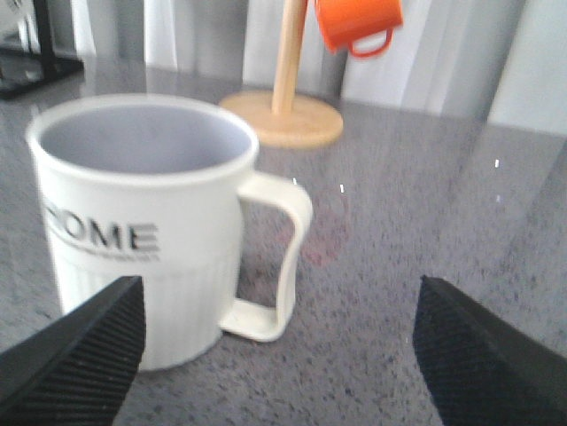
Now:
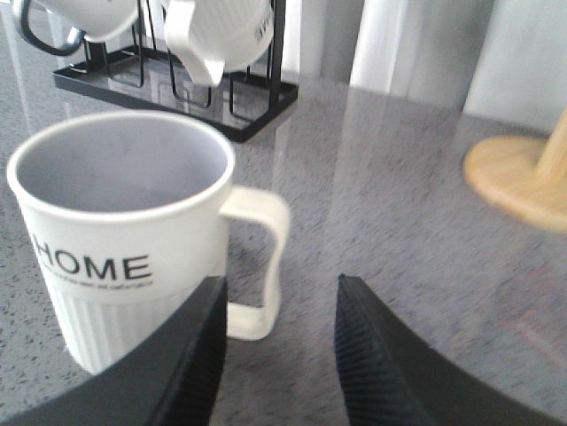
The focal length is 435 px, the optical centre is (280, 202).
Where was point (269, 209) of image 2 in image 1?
moved
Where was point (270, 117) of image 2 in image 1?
[44, 82]
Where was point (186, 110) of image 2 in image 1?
out of view
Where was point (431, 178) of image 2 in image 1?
hidden
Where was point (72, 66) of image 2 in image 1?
out of view
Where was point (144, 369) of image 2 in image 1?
on the gripper
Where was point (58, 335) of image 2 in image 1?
out of view
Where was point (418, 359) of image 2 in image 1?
on the gripper
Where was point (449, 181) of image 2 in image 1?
hidden
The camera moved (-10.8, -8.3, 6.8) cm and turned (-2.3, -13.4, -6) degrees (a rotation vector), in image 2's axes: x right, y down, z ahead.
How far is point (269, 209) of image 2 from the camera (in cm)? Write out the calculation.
Match in image 1: it moved, so can't triangulate
Depth by eye ≈ 17.6 cm
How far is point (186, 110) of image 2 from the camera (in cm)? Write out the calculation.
Match in image 1: out of view, so can't triangulate
Depth by eye ≈ 43.0 cm
